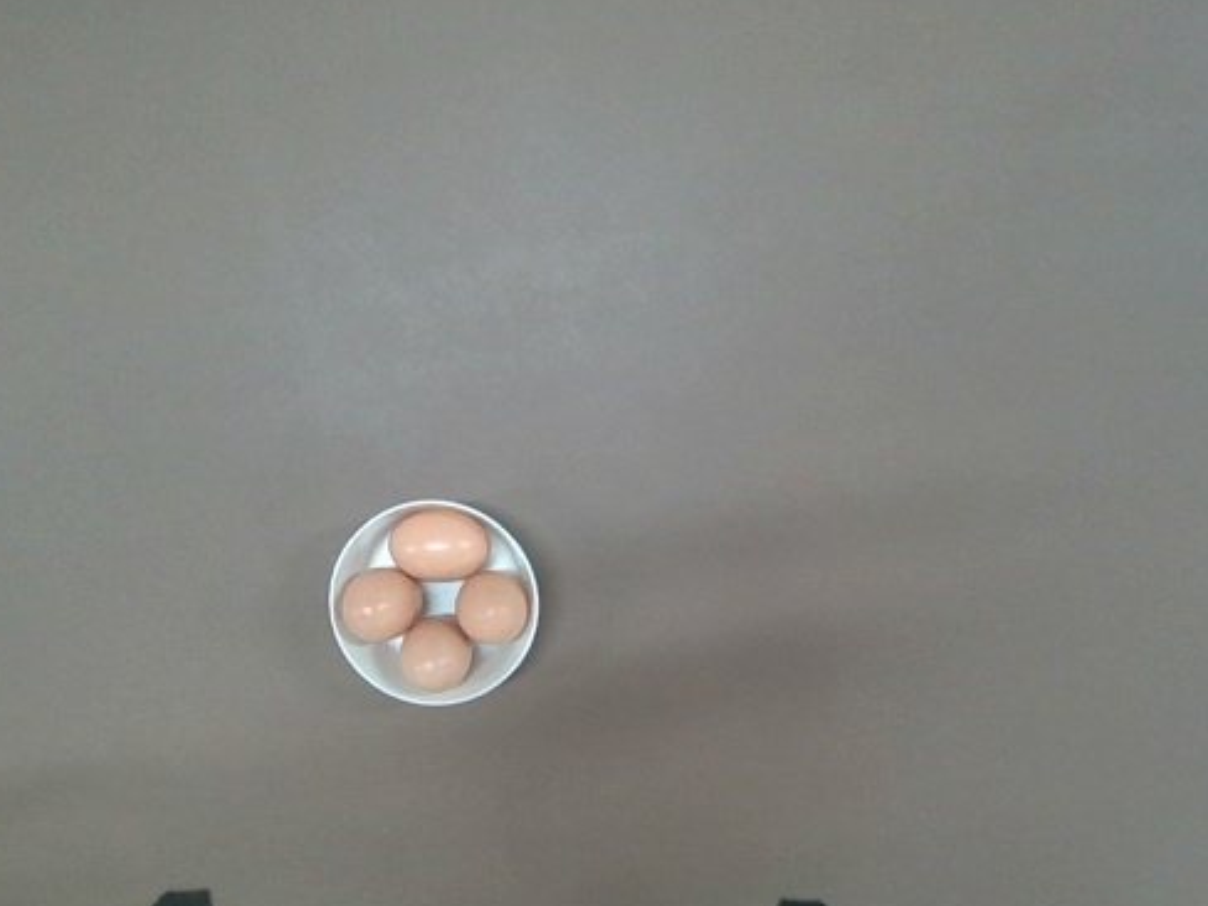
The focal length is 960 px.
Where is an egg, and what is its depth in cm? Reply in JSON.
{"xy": [438, 544], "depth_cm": 54.3}
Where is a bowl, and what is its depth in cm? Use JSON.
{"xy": [376, 660], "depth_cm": 55.9}
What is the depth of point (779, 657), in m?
0.60
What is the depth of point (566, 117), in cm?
54.1
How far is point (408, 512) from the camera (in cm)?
55.4
